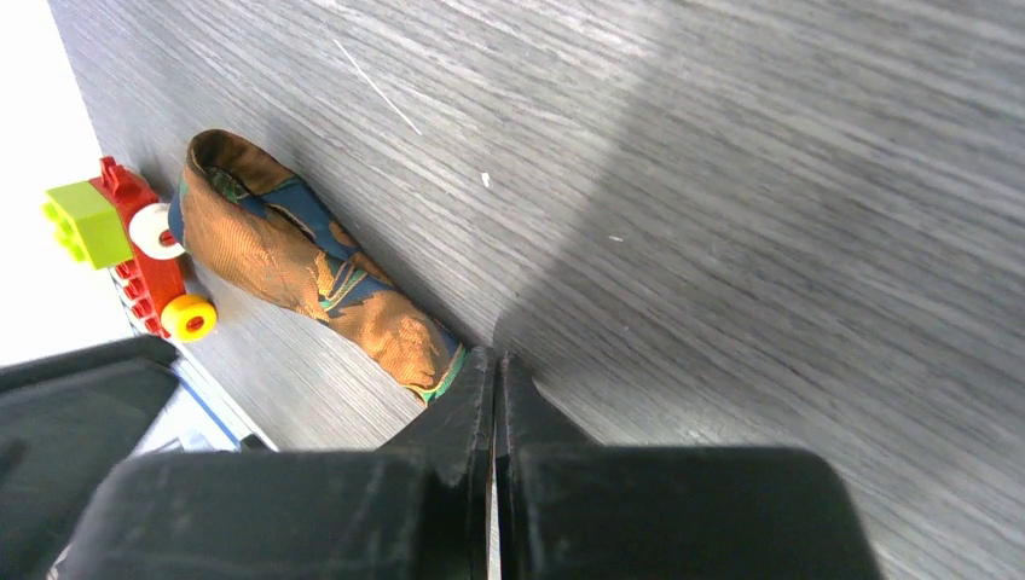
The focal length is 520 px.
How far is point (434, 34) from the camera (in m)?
0.118
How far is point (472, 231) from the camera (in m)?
0.140
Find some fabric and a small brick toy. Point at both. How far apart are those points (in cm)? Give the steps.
Fabric: pixel (254, 226), depth ~ 15.4 cm
Small brick toy: pixel (104, 210), depth ~ 24.8 cm
Difference across the image ~ 12.0 cm
Depth difference = 24.8 - 15.4 = 9.4 cm
Total distance = sqrt(difference across the image**2 + depth difference**2) = sqrt(12.0**2 + 9.4**2) = 15.2 cm
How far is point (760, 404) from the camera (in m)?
0.107
